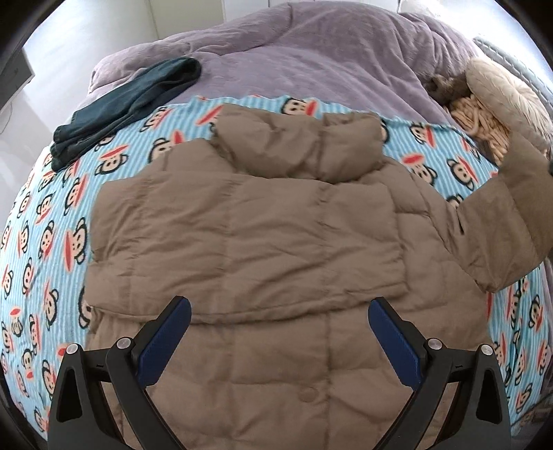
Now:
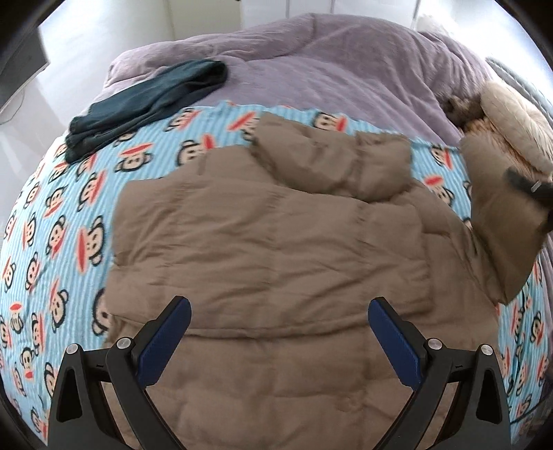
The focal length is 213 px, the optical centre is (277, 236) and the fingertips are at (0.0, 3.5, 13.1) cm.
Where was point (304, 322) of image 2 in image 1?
[259, 308]
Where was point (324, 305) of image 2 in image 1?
[278, 290]
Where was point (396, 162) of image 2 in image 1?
[363, 140]
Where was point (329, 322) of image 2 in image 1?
[285, 308]
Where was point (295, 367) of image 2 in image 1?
[252, 353]
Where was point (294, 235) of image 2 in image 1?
[247, 220]
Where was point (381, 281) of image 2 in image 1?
[345, 265]
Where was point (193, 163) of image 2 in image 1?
[159, 159]
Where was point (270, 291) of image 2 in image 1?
[224, 277]
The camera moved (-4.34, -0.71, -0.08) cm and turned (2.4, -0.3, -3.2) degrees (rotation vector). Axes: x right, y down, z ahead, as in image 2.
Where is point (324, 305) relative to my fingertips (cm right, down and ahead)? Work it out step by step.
Match in image 1: (278, 290)
Lens distortion: small
Without the rotation = (278, 290) rotated by (-2.4, 0.3, 3.2) degrees = (276, 300)
Disparity in x = 276 - 324 = -48 px
Pixels from centre = 276 - 277 = -1 px
Depth = (focal length × move right - pixels from centre × move ahead) / disparity = (213 × (-4.34) - (-1) × (-0.08)) / (-48) = (-924.42 - 0.08) / (-48) = -924.5 / (-48) = 19.3 cm
Right of the camera ≈ 4.4 cm
Down from the camera ≈ 6.6 cm
Offset = (right, down, depth) - fingertips = (4.4, 6.6, 19.3) - (0.0, 3.5, 13.1) = (4.4, 3.1, 6.2) cm
Between the fingers? no
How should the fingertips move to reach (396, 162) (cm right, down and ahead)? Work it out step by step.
Match in image 1: (363, 140)
Lens distortion: too large to triangulate
Depth by eye ≈ 24.4 cm
Right of the camera ≈ 16.1 cm
Down from the camera ≈ -9.9 cm
Offset = (right, down, depth) - fingertips = (16.1, -9.9, 24.4) - (0.0, 3.5, 13.1) = (16.1, -13.4, 11.3) cm
Between the fingers? no
